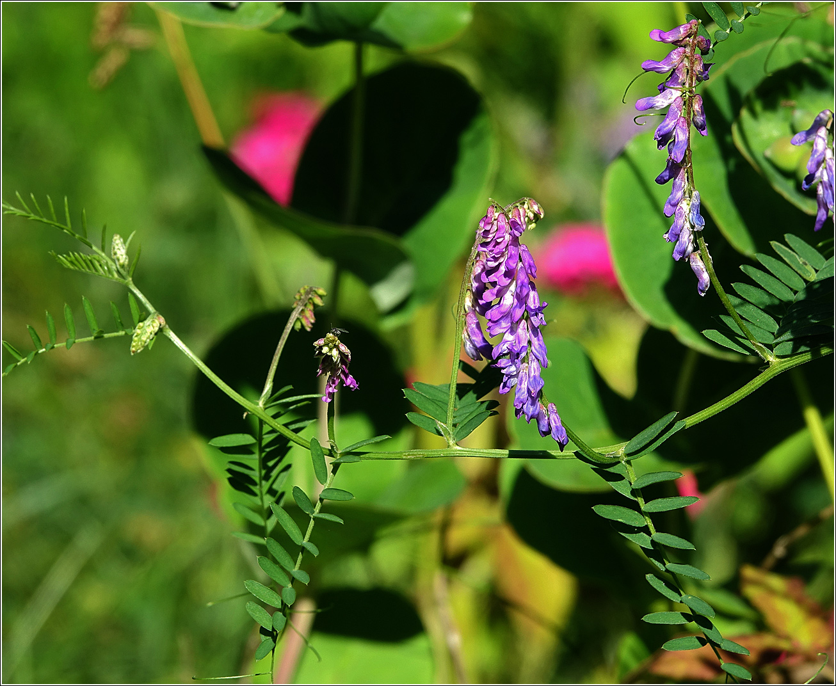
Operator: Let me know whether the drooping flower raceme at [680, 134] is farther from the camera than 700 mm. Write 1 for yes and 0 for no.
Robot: 0
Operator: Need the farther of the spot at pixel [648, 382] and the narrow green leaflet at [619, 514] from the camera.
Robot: the spot at pixel [648, 382]
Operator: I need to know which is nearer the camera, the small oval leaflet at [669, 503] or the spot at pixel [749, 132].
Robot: the small oval leaflet at [669, 503]
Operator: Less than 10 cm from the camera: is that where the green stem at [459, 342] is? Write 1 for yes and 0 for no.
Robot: 0
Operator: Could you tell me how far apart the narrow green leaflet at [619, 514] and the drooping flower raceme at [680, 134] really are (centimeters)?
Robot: about 10.6 cm
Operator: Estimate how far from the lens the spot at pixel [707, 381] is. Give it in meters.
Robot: about 0.442 m
